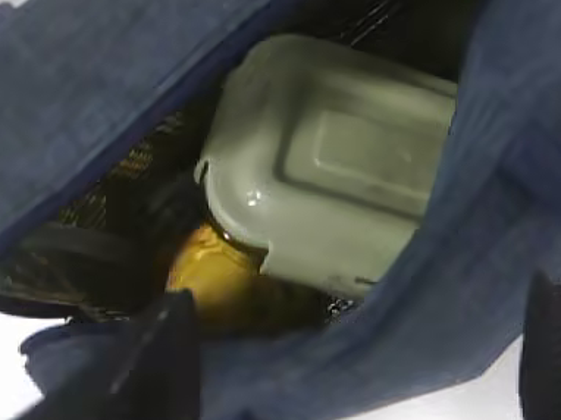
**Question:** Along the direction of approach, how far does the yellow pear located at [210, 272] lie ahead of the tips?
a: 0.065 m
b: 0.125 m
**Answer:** b

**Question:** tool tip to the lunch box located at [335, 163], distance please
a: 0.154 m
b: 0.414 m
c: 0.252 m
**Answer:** a

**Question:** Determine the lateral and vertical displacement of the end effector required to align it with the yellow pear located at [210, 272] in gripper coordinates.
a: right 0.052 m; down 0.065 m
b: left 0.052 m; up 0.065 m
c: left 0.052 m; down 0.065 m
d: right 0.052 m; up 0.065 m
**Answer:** c

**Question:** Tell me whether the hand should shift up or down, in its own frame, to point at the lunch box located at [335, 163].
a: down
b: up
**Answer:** a

